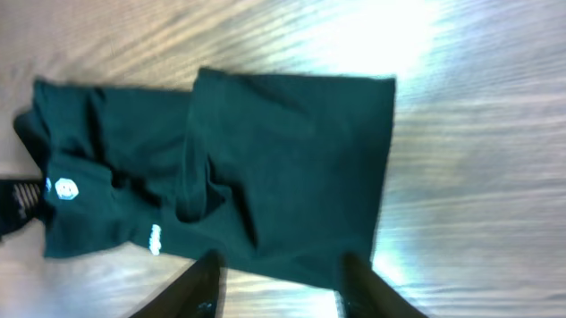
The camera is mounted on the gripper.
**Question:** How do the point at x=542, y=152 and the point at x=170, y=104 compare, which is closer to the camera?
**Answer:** The point at x=542, y=152.

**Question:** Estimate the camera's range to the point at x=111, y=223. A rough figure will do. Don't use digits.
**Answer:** Thirty-three centimetres.

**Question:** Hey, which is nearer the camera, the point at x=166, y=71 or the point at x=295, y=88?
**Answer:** The point at x=295, y=88.

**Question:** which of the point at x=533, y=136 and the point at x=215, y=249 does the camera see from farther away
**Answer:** The point at x=215, y=249.

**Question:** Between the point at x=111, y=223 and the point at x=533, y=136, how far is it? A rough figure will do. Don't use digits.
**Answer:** Forty-one centimetres.

